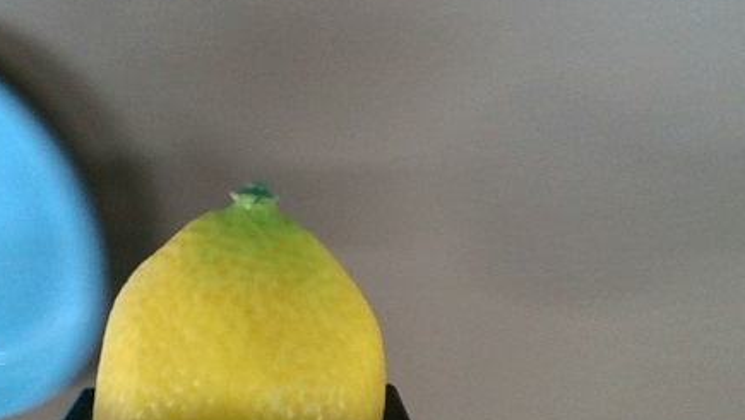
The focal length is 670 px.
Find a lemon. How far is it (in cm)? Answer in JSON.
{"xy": [242, 367], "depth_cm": 11.1}
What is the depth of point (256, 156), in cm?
27.1
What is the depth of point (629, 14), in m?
0.224
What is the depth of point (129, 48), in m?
0.264
